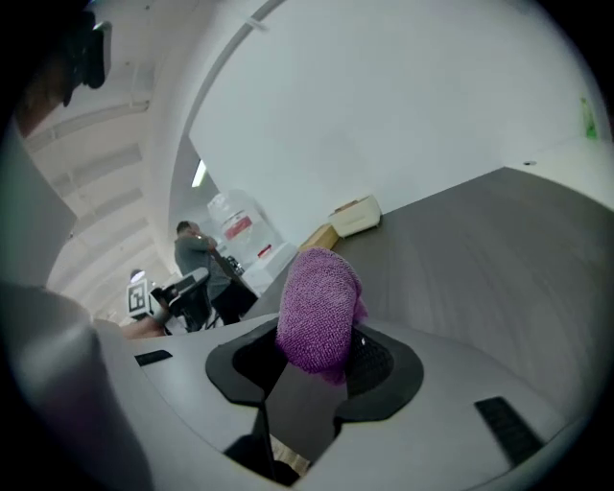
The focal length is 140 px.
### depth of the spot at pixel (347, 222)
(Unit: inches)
About 23.7 inches from the camera.

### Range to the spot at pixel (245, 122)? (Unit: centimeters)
It's roughly 65.0 centimeters from the lens.

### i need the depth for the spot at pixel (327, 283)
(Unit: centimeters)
Looks like 9.0 centimeters.

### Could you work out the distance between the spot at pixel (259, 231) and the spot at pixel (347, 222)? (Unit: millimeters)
Roughly 525 millimeters in a straight line.

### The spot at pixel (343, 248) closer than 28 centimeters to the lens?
no

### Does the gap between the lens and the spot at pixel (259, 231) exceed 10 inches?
yes

